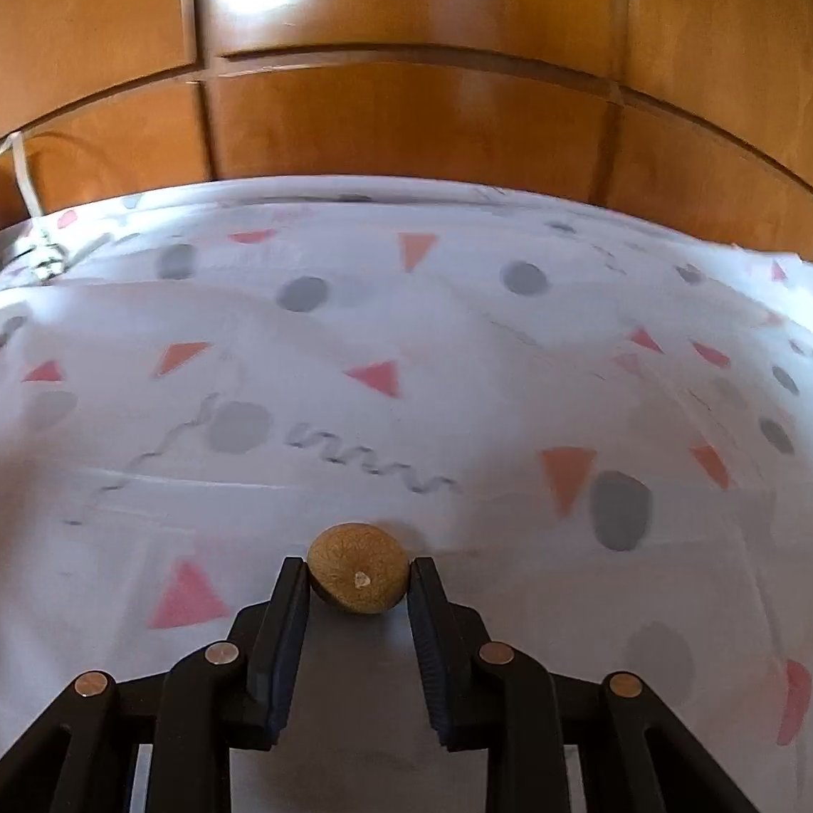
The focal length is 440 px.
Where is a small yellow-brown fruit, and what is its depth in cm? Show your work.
Pixel: (360, 567)
Opposite edges: (310, 568), (408, 568)
Span in pixels = 408 - 310 = 98 px
Physical span ≈ 2.7 cm
Depth = focal length × physical span / span in pixels = 440 × 2.7 / 98 = 12.1 cm
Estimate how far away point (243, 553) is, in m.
0.14
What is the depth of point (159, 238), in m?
0.33
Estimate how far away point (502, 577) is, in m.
0.13
